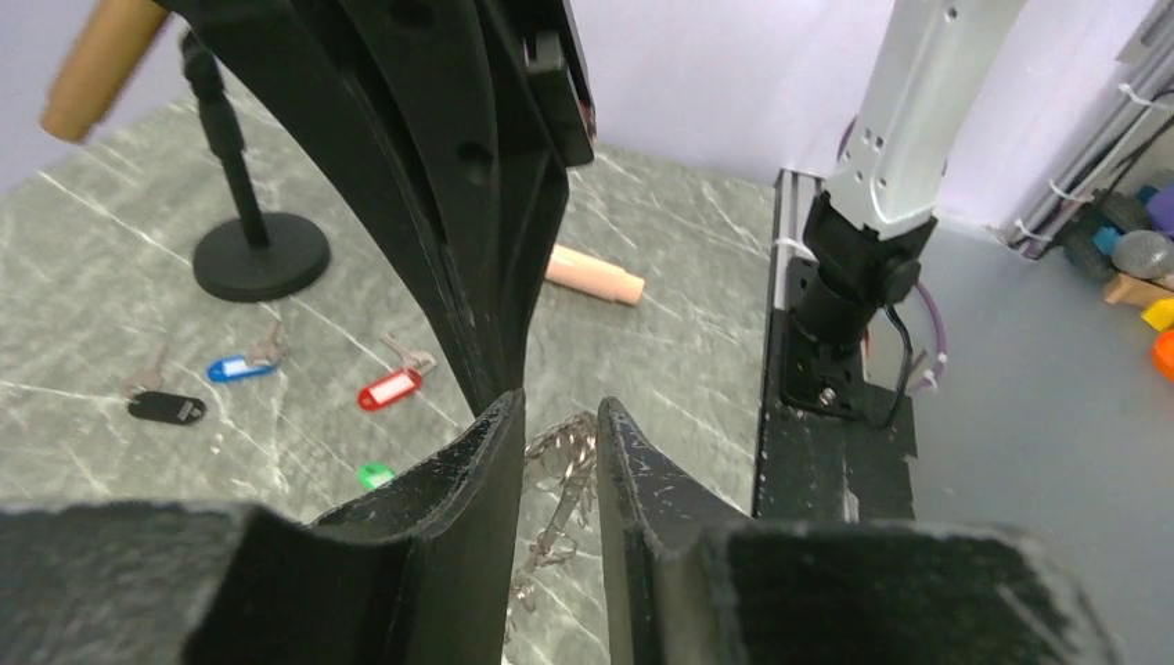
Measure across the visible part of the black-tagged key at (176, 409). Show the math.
Real size ≈ 4.9 cm
Edge pixels: (129, 402), (202, 414)
Size in the image = √((202 − 129)² + (414 − 402)²) = 74 px
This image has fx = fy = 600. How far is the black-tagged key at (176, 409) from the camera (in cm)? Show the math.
Depth = focal length × real size / size in the image = 600 × 4.9 / 74 = 39.7 cm
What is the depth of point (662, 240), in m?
0.627
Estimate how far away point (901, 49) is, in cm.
34.5
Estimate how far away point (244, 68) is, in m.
0.113
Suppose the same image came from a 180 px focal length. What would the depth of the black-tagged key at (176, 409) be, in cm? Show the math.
Depth = focal length × real size / size in the image = 180 × 4.9 / 74 = 11.9 cm
